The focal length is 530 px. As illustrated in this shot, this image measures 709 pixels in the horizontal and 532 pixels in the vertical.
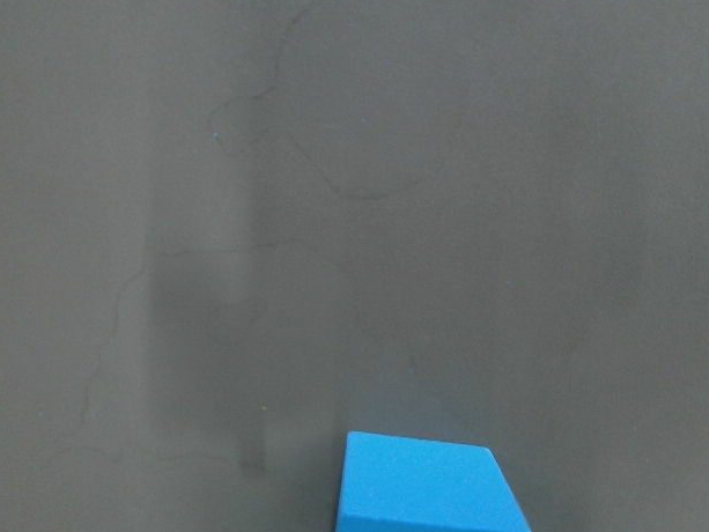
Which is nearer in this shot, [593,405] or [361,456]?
[361,456]

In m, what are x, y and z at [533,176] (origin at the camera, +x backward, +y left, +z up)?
(-0.169, -0.057, 0.029)

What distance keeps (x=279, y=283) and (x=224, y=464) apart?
0.212ft

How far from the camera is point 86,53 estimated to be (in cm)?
16.6

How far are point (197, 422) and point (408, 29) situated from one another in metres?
0.144

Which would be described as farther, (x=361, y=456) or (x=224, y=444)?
(x=224, y=444)

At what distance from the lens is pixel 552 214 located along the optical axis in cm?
17.0

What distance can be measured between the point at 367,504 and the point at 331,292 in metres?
0.070

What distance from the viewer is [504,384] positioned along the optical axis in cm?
17.6

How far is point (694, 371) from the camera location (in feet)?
0.574

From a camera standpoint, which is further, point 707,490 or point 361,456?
point 707,490

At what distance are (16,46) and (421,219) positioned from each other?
0.138 metres

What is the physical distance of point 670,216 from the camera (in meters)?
0.170

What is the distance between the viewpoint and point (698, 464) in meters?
0.178

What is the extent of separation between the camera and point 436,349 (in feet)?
0.575

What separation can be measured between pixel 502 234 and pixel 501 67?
0.170 feet

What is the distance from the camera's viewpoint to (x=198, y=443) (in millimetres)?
180

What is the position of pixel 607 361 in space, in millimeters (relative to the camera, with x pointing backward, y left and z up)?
(-175, -83, -31)

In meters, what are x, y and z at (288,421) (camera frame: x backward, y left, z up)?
(-0.179, 0.022, -0.052)

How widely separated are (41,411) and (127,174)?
0.085 metres

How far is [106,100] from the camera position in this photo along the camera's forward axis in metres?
0.168
